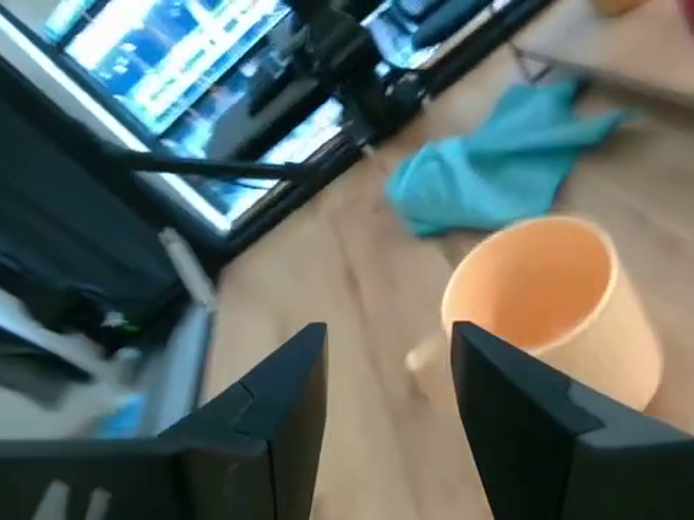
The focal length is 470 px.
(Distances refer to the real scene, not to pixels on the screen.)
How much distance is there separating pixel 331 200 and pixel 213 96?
9.903 feet

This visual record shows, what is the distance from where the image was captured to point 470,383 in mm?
92

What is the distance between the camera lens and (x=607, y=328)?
0.193 meters

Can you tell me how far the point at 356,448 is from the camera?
34.2 cm

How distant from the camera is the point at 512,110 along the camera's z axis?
1.593 ft

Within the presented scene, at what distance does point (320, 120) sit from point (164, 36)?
2682mm

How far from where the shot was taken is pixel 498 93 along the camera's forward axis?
566 mm

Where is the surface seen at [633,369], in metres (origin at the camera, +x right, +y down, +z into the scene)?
(0.132, 0.050, 0.213)

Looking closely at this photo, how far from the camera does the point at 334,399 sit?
1.285 feet

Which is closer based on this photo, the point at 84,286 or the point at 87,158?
the point at 87,158

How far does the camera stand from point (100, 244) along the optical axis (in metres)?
2.839

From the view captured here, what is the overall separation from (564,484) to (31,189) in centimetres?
322.1

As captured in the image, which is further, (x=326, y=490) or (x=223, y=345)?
(x=223, y=345)

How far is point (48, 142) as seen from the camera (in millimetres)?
665

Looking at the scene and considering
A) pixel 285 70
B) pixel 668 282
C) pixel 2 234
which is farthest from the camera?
pixel 2 234

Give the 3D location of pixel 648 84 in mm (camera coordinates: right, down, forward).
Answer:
(223, -130, 342)

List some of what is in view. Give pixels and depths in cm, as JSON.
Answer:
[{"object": "mug", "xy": [553, 318], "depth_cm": 25.8}]

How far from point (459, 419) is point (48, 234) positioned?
9.818ft
